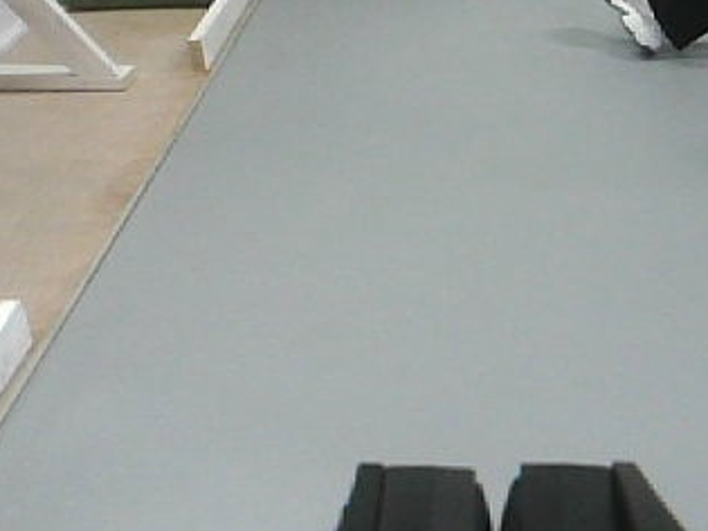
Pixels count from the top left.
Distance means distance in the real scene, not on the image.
[INFO] d(the point at (522, 408), the point at (66, 192)): 1.06 meters
[INFO] the point at (675, 354) distance from viewpoint: 1.61 meters
[INFO] the point at (257, 354) depth: 1.71 meters
[INFO] Euclidean distance the point at (675, 354) to the point at (257, 354): 0.62 meters
[INFO] foreground pick, the point at (522, 408) vs the point at (66, 192): the point at (522, 408)
[INFO] lens-to-point at (419, 381) distance: 1.62 meters
